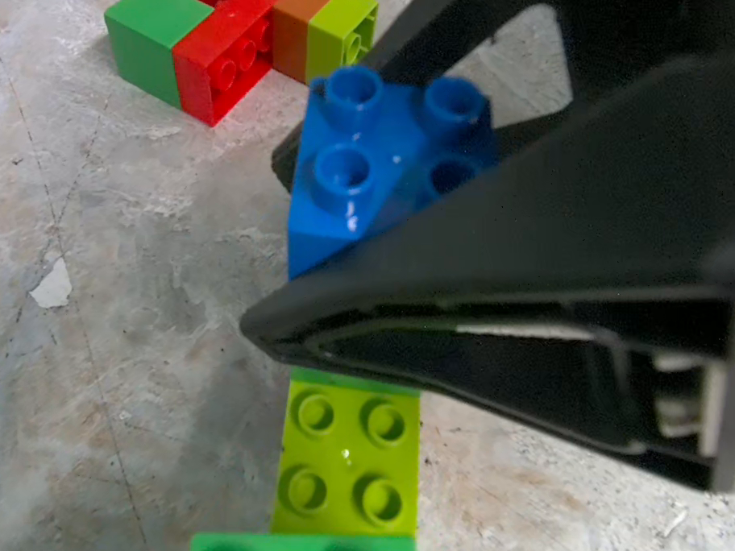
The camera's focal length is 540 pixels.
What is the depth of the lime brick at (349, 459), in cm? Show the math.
True size ≈ 2.7 cm
Edges: (283, 451), (419, 469)
Size in pixels = √((419 - 283)² + (469 - 451)²) = 137 px
Depth = focal length × true size / size in pixels = 540 × 2.7 / 137 = 10.6 cm
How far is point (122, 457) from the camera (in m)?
0.18
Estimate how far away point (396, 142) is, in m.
0.09
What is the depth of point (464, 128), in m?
0.09
